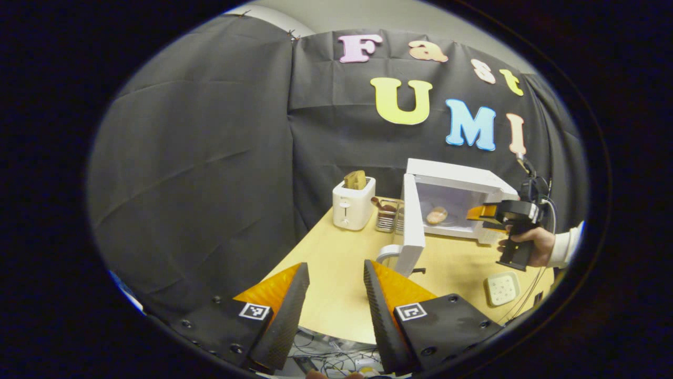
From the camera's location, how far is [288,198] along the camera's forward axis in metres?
1.029

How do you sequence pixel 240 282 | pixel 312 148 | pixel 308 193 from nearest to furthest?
pixel 240 282
pixel 312 148
pixel 308 193

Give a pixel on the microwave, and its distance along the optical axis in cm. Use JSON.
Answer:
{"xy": [452, 181], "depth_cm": 47.6}

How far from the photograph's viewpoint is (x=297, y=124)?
930 millimetres

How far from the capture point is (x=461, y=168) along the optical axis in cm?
61.6

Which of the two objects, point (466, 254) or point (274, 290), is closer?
point (274, 290)

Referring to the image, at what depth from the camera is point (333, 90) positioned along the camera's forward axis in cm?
80.9

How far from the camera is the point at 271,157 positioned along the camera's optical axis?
847mm

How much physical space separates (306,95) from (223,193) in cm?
78.3

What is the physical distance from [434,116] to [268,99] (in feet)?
3.036

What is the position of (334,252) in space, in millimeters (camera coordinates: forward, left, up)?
(547, 6, -233)

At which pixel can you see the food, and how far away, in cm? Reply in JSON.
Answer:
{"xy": [437, 215], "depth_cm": 55.3}

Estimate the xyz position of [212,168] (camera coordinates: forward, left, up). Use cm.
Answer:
(54.1, 49.9, 11.5)

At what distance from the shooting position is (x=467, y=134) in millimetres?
709

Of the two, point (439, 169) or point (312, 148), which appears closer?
point (439, 169)

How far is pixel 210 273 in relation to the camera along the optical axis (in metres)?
0.518

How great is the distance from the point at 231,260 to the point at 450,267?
940 millimetres

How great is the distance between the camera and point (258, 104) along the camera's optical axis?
67.2 cm

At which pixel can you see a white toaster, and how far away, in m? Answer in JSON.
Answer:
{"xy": [353, 202], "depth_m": 0.612}

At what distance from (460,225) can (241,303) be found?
2.563 ft

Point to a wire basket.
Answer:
(388, 216)
